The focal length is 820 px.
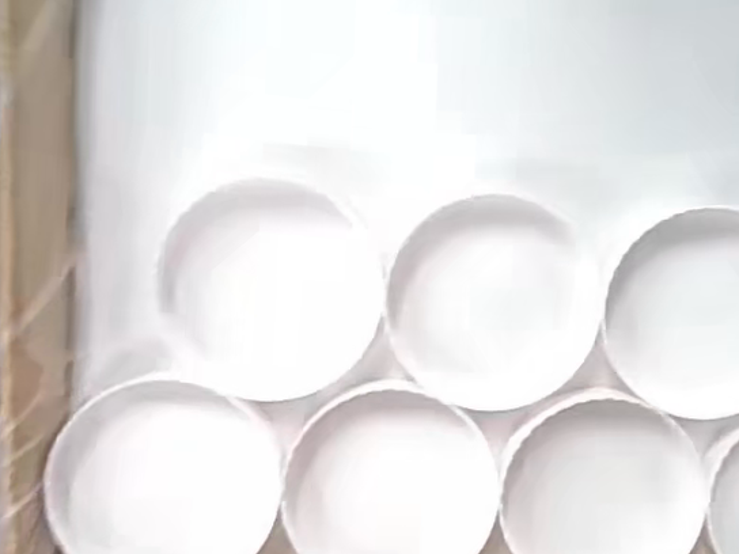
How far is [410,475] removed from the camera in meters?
0.308

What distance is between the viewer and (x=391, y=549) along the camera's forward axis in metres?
0.304

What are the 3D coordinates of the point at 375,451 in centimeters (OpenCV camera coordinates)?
(0.3, 6.6, 31.0)

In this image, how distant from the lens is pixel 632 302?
29.7 centimetres

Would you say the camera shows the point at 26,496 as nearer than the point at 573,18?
Yes

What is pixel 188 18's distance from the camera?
0.994 ft

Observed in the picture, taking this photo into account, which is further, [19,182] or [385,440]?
[385,440]

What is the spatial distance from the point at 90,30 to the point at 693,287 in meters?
0.234

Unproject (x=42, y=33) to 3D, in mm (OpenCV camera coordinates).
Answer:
(-102, -78, 282)

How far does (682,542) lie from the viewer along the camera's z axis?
29.3 cm

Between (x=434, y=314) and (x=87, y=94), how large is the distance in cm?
14.2

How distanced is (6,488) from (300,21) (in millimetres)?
191

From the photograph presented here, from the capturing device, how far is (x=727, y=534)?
0.297 m

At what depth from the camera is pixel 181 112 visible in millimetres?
304

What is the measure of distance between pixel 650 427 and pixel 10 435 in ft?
0.740

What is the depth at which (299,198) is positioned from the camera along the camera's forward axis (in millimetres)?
302

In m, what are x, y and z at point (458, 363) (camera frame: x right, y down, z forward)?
(0.033, 0.032, 0.296)

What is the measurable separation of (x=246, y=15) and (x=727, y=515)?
26.0 cm

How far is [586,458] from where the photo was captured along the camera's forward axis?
308 mm

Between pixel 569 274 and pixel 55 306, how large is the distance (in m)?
0.180
